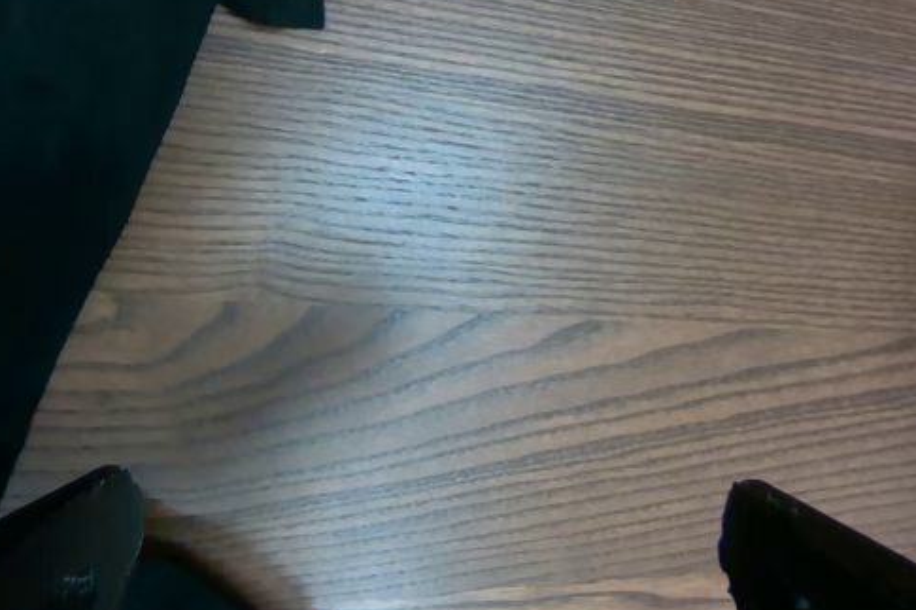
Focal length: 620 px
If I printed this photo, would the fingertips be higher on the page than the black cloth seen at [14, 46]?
No.
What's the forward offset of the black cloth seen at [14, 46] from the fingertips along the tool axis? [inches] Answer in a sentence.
The gripper's remaining advance to be level with the black cloth seen at [14, 46] is 4.8in.
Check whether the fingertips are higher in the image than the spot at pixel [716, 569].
Yes.
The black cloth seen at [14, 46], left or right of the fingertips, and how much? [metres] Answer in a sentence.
The off-center distance of the black cloth seen at [14, 46] from the gripper centerline is 0.125m to the left.
